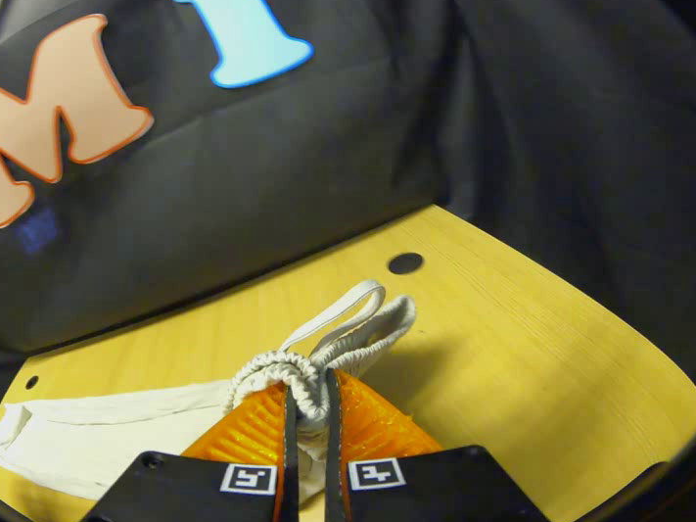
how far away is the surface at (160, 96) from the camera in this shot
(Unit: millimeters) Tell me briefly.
In camera coordinates, the surface at (160, 96) has a depth of 342 mm.
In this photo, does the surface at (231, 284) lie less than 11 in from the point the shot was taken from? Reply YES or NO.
NO
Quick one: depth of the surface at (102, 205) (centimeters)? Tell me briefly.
Measured from the camera, the surface at (102, 205) is 37.1 cm away.
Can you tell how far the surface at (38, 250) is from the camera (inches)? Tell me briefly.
From where the picture was taken, the surface at (38, 250) is about 13.5 in away.
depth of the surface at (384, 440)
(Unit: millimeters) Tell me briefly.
The estimated depth of the surface at (384, 440) from the camera is 86 mm.
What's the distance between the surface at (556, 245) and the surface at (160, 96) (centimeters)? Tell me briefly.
The distance separating the surface at (556, 245) and the surface at (160, 96) is roughly 85.7 cm.
